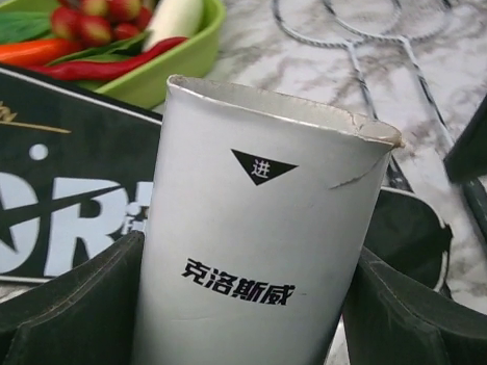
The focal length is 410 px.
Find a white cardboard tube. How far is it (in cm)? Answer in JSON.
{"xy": [267, 178], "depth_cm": 8.7}
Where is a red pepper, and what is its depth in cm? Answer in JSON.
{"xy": [69, 71], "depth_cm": 51.1}
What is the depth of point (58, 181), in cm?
42.1
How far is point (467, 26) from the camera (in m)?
0.599
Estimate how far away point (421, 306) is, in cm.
8.4
